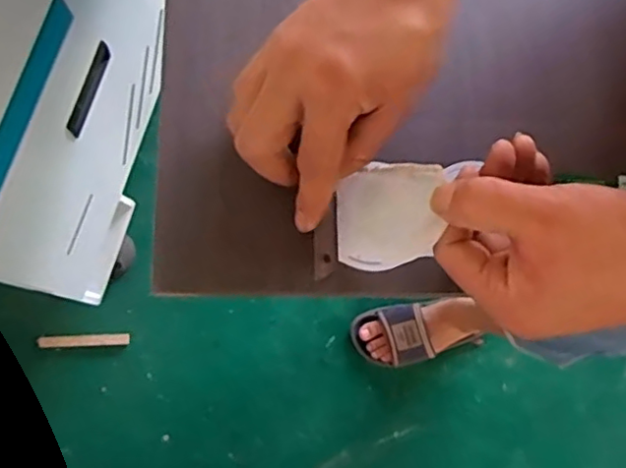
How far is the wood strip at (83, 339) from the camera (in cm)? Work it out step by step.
Opposite edges: (36, 342), (130, 339)
Actual span: about 17.7 cm
Span in the image = sqrt((130 - 36)^2 + (342 - 339)^2) = 94 px
Focal length: about 620 px
Distance from the camera = focal length * actual span / span in the image = 620 * 17.7 / 94 = 116.7 cm
